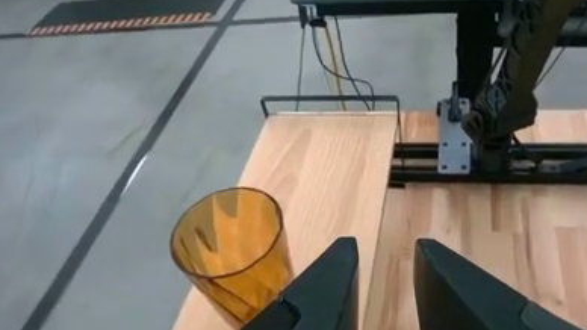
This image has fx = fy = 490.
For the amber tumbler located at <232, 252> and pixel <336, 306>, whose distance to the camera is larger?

The amber tumbler located at <232, 252>.

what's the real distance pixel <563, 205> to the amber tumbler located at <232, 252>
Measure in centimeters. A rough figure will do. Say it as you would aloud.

Fifty-two centimetres.

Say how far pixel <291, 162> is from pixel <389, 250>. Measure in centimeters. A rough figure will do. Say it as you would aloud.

Nineteen centimetres.

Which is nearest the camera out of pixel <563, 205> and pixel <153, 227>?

Pixel <563, 205>.

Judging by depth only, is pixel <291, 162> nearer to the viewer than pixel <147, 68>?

Yes.

